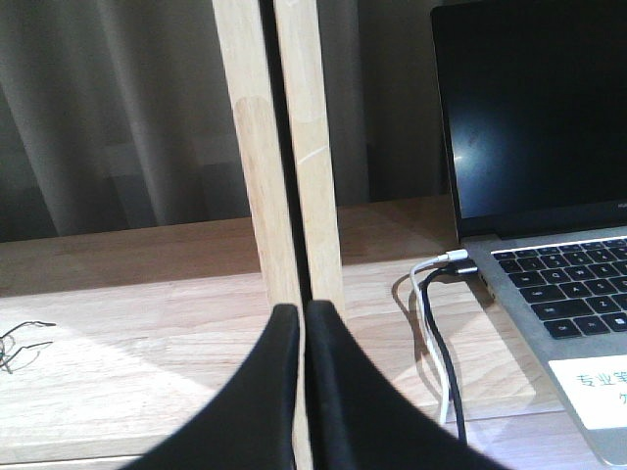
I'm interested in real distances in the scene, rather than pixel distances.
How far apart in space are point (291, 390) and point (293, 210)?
12.5cm

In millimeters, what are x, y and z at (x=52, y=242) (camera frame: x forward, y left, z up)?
(583, 299, -33)

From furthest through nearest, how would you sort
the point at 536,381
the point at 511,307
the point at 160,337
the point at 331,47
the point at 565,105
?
1. the point at 331,47
2. the point at 565,105
3. the point at 160,337
4. the point at 511,307
5. the point at 536,381

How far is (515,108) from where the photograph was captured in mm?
443

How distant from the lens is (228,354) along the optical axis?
360 millimetres

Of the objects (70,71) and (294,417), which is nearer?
(294,417)

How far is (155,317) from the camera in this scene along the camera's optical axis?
41.3 centimetres

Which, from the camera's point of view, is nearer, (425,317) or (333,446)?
(333,446)

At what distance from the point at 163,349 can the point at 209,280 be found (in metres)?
0.094

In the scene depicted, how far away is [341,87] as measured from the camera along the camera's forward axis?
57.6 cm

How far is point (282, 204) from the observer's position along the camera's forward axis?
0.201m

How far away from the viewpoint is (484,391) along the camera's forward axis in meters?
0.306

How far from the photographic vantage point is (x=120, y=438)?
0.305 metres

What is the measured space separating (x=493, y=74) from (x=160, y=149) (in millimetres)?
400

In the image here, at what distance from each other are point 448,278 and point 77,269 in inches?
14.59

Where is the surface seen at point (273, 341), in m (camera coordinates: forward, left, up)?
(0.095, 0.006, -0.025)

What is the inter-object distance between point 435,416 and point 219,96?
45.5cm

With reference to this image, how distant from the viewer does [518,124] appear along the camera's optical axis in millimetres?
443

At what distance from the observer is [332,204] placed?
19.7cm

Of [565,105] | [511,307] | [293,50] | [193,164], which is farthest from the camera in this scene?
[193,164]

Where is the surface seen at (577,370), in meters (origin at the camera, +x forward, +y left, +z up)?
(0.296, -0.166, -0.095)

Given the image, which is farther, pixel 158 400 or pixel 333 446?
pixel 158 400

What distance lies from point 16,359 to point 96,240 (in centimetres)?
20.5
